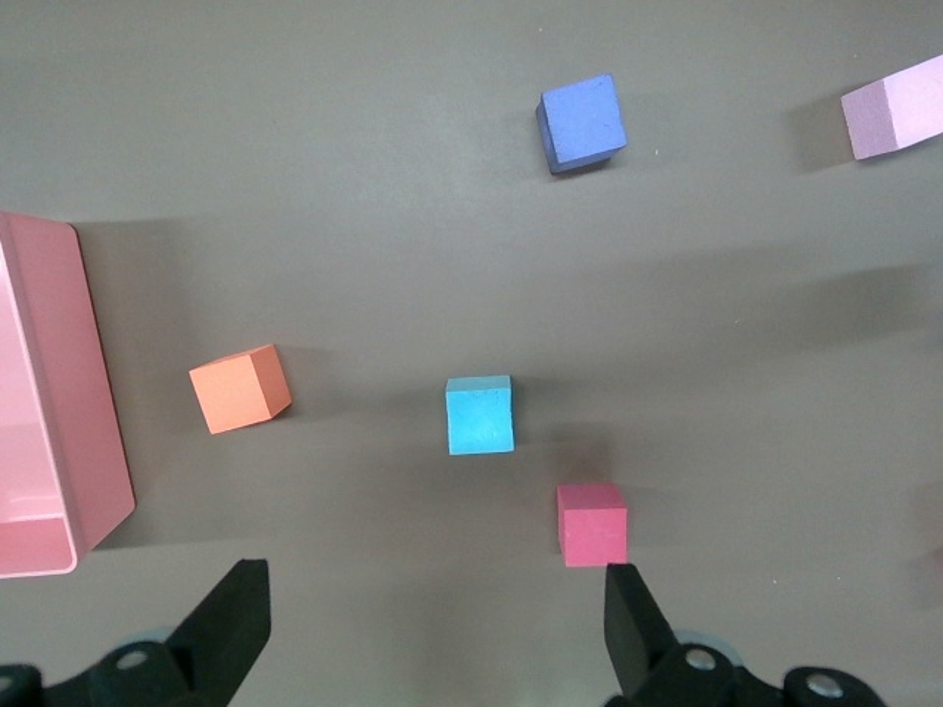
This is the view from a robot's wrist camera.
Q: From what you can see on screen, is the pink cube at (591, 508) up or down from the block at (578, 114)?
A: down
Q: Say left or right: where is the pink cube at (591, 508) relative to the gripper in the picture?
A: right
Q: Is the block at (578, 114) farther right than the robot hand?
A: yes
